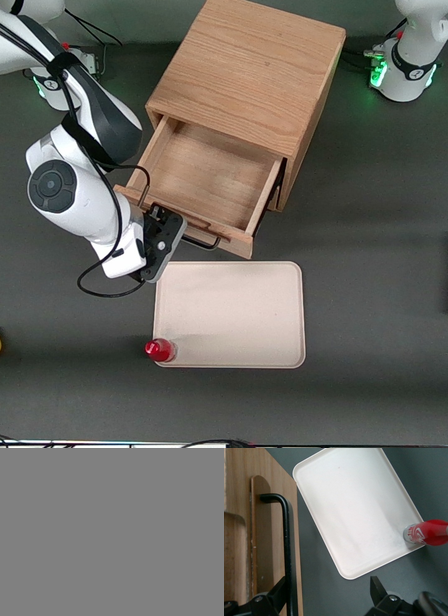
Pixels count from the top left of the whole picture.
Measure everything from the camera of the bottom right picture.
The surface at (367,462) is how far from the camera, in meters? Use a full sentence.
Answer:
Measured from the camera, the surface at (367,462) is 0.401 m away.
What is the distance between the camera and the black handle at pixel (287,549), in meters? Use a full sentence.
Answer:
Measured from the camera, the black handle at pixel (287,549) is 0.133 m away.
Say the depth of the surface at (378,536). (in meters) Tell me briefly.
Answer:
The depth of the surface at (378,536) is 0.388 m.
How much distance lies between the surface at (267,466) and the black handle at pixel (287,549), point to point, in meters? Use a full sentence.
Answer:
The black handle at pixel (287,549) lies at a distance from the surface at (267,466) of about 0.125 m.
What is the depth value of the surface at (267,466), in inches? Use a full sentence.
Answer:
Seen from the camera, the surface at (267,466) lies at a depth of 7.1 in.
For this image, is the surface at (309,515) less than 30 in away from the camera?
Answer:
Yep.
